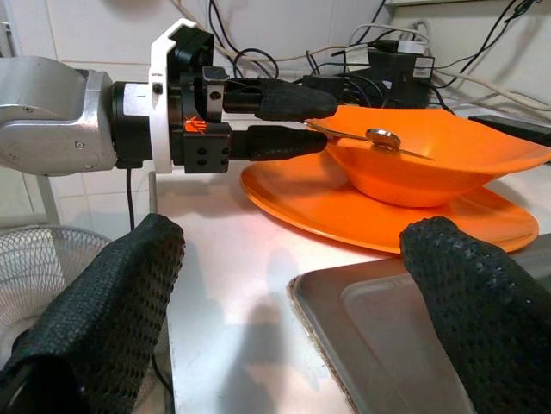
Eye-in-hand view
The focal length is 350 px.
camera proximity the point at x=77, y=54 vs the point at x=71, y=298:
the point at x=71, y=298
range to the point at x=288, y=303:
19 centimetres
straight-line distance the point at x=71, y=298 to the point at x=467, y=357:
8 centimetres
